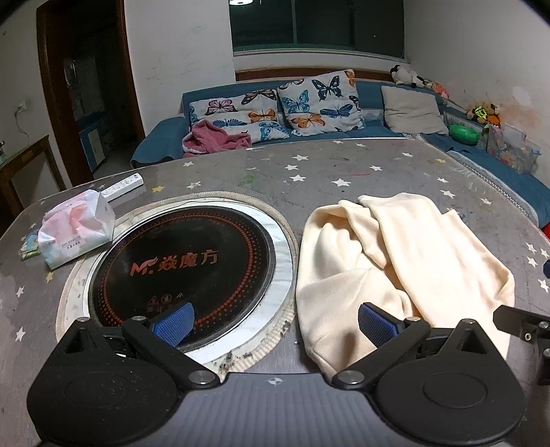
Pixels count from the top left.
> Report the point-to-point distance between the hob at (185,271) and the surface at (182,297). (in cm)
3.8 centimetres.
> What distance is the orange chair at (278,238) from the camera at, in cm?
Not visible.
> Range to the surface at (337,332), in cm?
16.6 centimetres.
